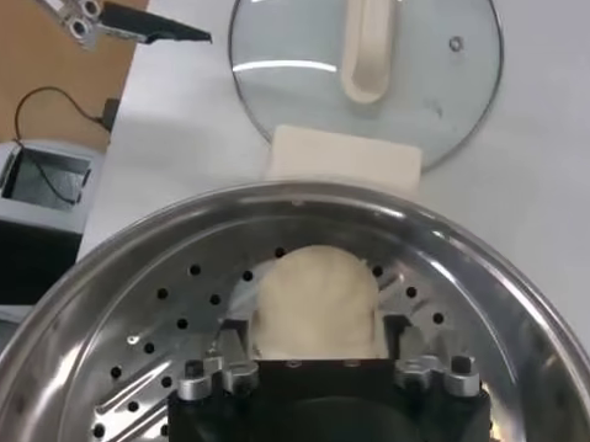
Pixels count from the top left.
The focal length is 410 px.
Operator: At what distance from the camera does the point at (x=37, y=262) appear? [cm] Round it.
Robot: 80 cm
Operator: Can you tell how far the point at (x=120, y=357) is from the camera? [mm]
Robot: 253 mm
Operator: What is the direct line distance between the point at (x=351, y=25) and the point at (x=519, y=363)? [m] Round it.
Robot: 0.32 m
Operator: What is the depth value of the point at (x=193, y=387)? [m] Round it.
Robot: 0.14 m
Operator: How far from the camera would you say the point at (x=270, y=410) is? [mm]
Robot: 134 mm
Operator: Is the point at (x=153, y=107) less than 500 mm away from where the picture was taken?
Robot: yes
